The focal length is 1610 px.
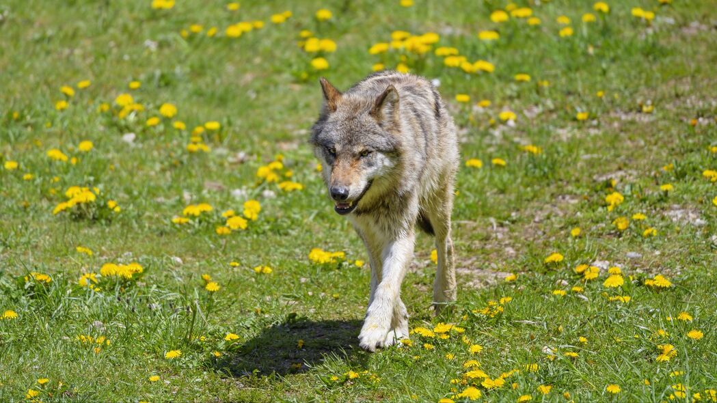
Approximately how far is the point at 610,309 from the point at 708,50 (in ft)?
30.7

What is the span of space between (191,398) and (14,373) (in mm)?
1143

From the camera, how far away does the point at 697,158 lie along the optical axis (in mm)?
15742

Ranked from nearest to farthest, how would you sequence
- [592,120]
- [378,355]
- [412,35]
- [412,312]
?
[378,355] → [412,312] → [592,120] → [412,35]

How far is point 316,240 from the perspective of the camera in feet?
52.0

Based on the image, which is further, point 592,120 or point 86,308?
point 592,120

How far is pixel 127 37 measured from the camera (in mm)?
23891

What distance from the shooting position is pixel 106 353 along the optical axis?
1098 cm

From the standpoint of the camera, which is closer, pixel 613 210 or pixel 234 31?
pixel 613 210

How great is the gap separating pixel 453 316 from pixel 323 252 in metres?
2.49

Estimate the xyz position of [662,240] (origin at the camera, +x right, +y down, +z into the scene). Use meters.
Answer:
(2.59, 0.33, 13.70)

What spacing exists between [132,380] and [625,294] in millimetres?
3874

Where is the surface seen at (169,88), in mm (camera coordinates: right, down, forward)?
(-2583, -1543, 21969)

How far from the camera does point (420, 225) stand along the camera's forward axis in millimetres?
13109

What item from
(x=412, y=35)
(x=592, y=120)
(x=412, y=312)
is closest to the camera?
(x=412, y=312)

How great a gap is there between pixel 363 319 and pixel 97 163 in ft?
19.4

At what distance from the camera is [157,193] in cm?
1731

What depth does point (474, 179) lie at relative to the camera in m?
17.4

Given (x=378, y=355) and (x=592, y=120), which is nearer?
(x=378, y=355)

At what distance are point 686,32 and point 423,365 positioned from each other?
1171 centimetres

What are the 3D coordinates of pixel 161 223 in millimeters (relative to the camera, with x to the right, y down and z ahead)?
(-1979, 223, 16187)

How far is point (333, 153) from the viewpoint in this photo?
37.4 feet

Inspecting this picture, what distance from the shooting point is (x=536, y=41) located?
2198 centimetres
